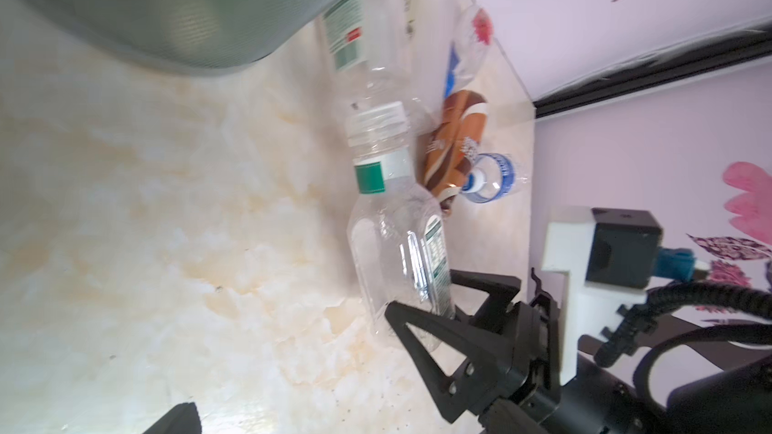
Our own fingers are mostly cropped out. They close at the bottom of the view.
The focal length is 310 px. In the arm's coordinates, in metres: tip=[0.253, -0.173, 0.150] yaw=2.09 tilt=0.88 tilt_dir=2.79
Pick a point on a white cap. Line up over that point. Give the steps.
White cap: at (377, 124)
Spot straight below the gripper: (187, 342)
Offset right in the picture ≈ 0.090 m
Offset up in the picture ≈ 0.134 m
Picture right, in the arm's axes = (cos(yaw), sin(yaw)) = (cos(2.09), sin(2.09)) = (-0.496, 0.868)
Picture up, in the arm's axes = (-sin(yaw), cos(yaw)) = (-0.868, -0.496)
Move = offset right × picture right + offset up × picture up = 0.090 × (-0.496, 0.868) + 0.134 × (-0.868, -0.496) = (-0.161, 0.012) m
Target = tip + move = (0.253, -0.173) + (-0.161, 0.012) = (0.092, -0.161) m
Length of the move = √((-0.161)² + 0.012²) = 0.161 m
Lined up before the move (within 0.02 m)? 0.161 ≥ 0.02, so no
